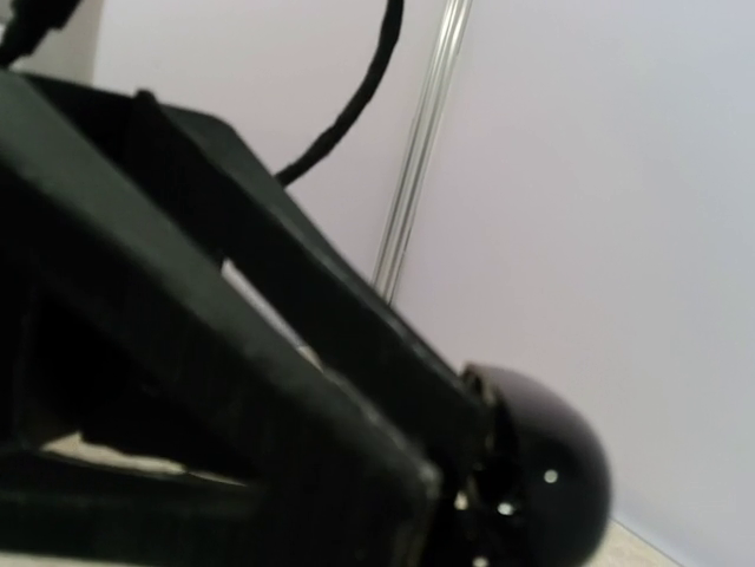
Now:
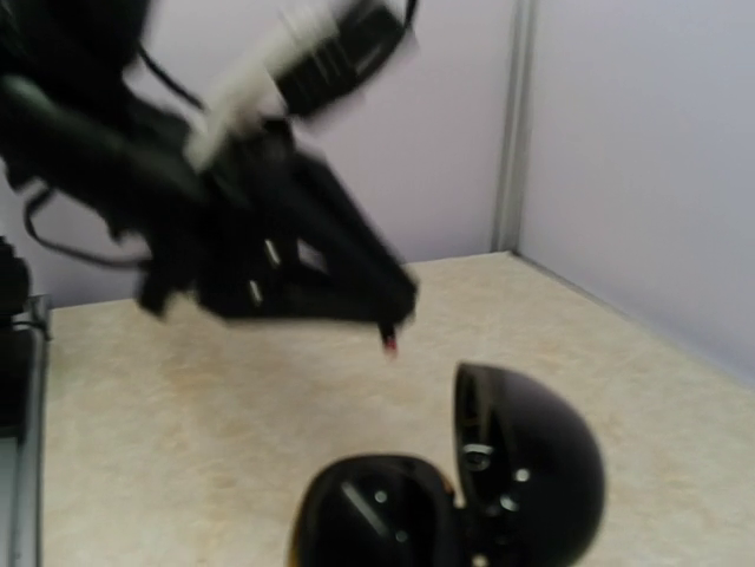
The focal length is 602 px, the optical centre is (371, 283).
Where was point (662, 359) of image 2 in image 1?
hidden
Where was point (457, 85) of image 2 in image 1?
[347, 177]
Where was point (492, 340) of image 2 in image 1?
hidden
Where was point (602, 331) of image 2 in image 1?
hidden
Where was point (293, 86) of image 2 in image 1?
moved
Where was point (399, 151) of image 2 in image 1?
hidden
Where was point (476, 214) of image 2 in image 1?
hidden
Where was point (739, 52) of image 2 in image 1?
[622, 192]
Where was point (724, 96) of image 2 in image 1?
[603, 230]
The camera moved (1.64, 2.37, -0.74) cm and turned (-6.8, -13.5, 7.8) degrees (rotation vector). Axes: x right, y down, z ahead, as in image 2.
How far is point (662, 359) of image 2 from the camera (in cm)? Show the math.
Match in image 1: hidden, so can't triangulate
Depth ≈ 66.4 cm
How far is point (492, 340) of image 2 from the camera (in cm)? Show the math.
Match in image 1: hidden, so can't triangulate
Depth ≈ 69.6 cm
